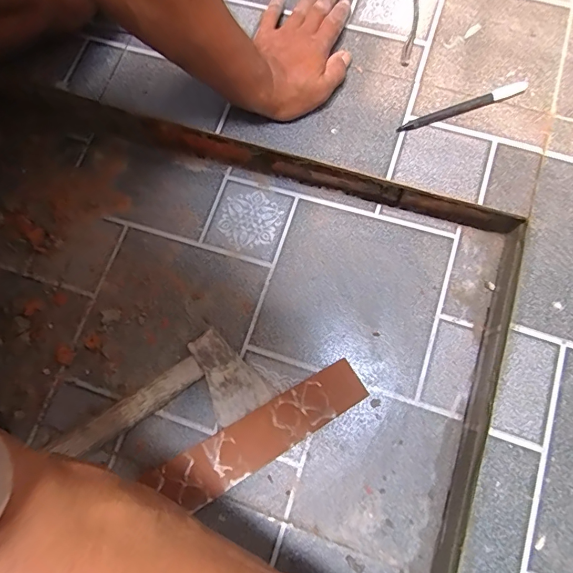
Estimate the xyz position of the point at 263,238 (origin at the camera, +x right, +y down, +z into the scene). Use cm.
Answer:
(-2.9, -6.0, 50.6)

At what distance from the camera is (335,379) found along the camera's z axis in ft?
1.468

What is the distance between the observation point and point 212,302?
49.1cm

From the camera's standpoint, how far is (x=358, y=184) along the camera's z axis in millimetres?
491

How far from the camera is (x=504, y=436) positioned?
1.229 ft

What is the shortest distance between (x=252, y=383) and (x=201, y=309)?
10.9 centimetres

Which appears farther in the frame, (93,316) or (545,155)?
(93,316)

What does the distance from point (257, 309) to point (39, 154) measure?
0.381 meters

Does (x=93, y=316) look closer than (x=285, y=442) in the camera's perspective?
No

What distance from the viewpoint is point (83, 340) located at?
49.0 cm

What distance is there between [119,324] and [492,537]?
436mm

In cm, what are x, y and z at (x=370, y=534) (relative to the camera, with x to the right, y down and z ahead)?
(8.5, 25.1, 42.0)

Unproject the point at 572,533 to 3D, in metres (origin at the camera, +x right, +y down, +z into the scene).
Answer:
(0.244, 0.211, 0.355)

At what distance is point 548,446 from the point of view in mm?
373

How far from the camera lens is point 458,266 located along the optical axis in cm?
47.7

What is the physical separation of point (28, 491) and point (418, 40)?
22.53 inches

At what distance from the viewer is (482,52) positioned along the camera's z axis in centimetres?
46.8

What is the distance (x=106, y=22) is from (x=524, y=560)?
0.713m

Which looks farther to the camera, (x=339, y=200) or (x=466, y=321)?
(x=339, y=200)

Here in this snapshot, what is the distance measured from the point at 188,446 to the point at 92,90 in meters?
0.432

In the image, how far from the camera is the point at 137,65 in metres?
0.493
